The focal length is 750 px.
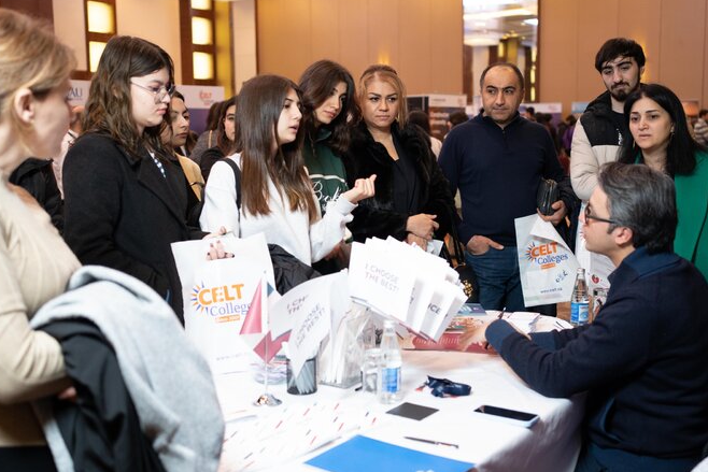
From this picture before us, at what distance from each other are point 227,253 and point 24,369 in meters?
1.09

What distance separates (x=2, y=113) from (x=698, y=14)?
1381cm

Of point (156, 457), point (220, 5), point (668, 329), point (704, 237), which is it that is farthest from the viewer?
point (220, 5)

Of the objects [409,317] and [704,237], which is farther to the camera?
[704,237]

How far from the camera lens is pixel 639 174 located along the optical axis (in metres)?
2.05

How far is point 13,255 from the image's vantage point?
120 centimetres

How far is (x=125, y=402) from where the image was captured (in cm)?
116

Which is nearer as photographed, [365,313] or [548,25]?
[365,313]

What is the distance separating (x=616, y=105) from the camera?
3494mm

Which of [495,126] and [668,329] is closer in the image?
[668,329]

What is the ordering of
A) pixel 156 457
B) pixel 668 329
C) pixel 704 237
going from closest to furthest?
pixel 156 457
pixel 668 329
pixel 704 237

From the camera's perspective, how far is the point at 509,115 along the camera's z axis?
150 inches

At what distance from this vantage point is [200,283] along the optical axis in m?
2.07

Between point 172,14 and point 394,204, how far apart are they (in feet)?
43.8

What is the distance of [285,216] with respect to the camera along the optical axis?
2.65 m

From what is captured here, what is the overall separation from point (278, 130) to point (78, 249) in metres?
0.82

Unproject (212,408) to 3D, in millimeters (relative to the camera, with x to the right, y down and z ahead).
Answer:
(-240, 293, 1286)

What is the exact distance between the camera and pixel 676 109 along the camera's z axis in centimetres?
297

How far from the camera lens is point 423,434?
68.3 inches

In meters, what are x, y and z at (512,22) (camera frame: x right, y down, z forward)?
(3.34, -4.51, 15.76)

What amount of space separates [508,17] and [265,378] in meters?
14.9

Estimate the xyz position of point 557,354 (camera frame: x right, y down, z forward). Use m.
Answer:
(0.54, 0.31, 1.98)

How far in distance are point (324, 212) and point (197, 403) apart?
1.91 meters
